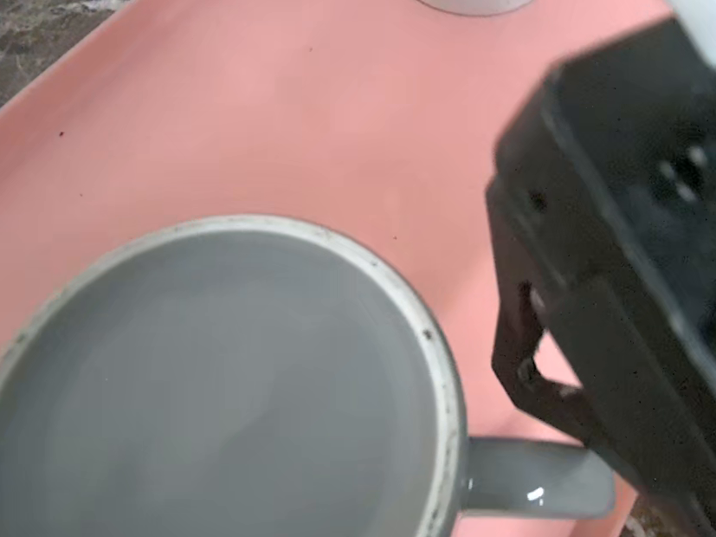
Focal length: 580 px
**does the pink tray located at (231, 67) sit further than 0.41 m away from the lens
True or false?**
False.

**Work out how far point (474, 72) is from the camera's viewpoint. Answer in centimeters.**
26.2 cm.

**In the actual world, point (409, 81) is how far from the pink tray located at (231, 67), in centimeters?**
7.5 cm.

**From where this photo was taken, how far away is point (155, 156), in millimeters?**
265 mm.

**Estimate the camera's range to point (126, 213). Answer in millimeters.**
256 mm.

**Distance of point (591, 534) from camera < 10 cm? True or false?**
False.

